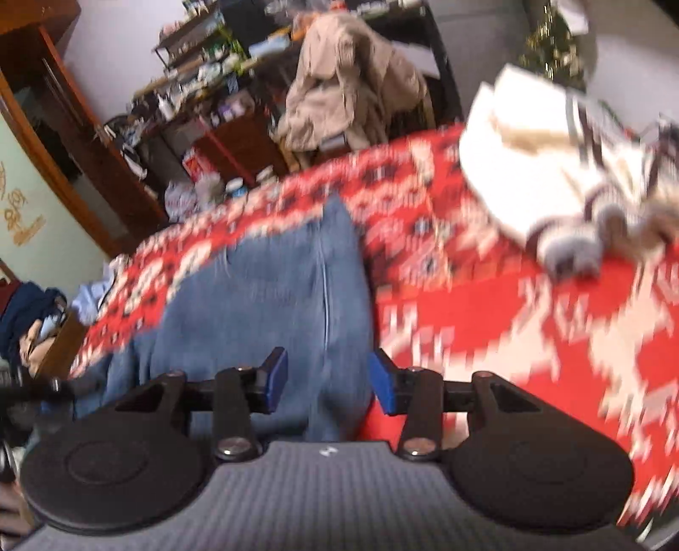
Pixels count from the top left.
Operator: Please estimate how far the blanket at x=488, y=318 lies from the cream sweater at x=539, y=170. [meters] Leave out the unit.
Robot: 0.165
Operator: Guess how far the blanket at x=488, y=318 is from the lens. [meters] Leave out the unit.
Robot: 0.218
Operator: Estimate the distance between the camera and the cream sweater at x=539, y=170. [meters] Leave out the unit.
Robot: 0.247
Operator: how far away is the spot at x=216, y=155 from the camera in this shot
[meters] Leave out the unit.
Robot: 1.894
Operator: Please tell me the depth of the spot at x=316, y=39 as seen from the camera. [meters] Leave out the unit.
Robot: 0.888
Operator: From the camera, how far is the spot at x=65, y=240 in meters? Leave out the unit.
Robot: 1.433
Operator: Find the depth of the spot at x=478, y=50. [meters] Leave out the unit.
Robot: 1.106
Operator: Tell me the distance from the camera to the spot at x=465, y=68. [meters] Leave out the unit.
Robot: 1.197
